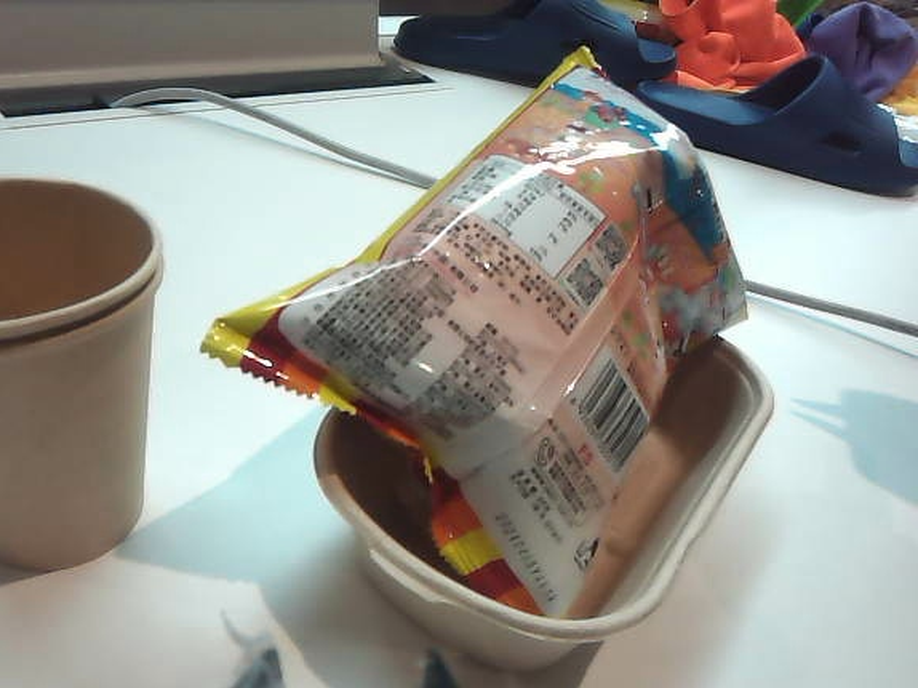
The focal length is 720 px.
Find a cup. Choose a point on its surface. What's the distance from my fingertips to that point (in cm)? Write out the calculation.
Where the fingertips would meet: at (348, 677), depth ≈ 9.5 cm
Cup: at (27, 284), depth ≈ 22.2 cm
Forward = object depth - fingertip depth = 22.2 - 9.5 = 12.7 cm
Right of the fingertips ≈ -11.0 cm
Down from the fingertips ≈ -6.9 cm
Total distance = √(forward² + right² + down²) = √(12.7² + (-11.0)² + (-6.9)²) = 18.2 cm
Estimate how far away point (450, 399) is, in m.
0.196
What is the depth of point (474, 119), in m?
0.625
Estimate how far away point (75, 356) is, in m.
0.174
